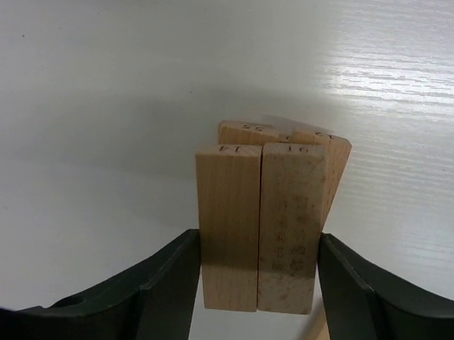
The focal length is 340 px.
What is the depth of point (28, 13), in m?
0.157
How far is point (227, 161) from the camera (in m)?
0.127
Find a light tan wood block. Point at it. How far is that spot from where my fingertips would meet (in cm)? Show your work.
Where the fingertips would meet: pixel (256, 240), depth ≈ 14.9 cm
Light tan wood block: pixel (228, 169), depth ≈ 12.8 cm
Forward = object depth - fingertip depth = 12.8 - 14.9 = -2.1 cm
Right of the fingertips ≈ -1.0 cm
Down from the fingertips ≈ -3.0 cm
Straight-line distance = √(forward² + right² + down²) = √((-2.1)² + (-1.0)² + (-3.0)²) = 3.8 cm
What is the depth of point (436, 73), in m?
0.151
